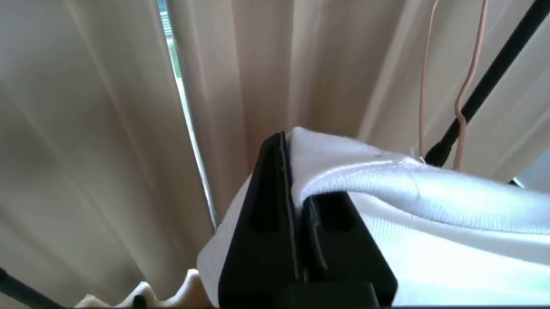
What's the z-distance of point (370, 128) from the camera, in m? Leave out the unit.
0.729

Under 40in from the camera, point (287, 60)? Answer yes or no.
yes

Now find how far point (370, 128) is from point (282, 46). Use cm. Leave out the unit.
34.2

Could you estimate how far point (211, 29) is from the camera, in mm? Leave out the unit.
431

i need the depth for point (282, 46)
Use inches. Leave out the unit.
19.5

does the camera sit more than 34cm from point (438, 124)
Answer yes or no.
yes

